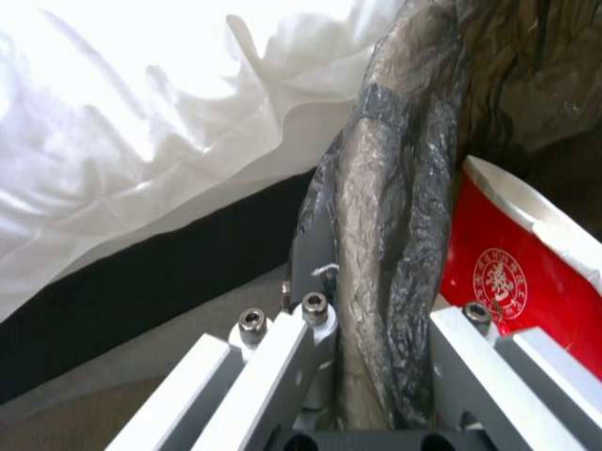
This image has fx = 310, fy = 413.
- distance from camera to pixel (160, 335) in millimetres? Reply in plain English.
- Estimated at 486 millimetres.
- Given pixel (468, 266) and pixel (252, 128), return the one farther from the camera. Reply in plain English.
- The more distant is pixel (252, 128).
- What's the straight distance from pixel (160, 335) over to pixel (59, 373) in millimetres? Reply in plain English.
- Somewhere around 130 millimetres.
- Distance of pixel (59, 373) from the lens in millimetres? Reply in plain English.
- 390 millimetres.
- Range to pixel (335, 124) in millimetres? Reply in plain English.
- Approximately 328 millimetres.
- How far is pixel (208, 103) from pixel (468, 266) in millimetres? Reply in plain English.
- Just about 211 millimetres.
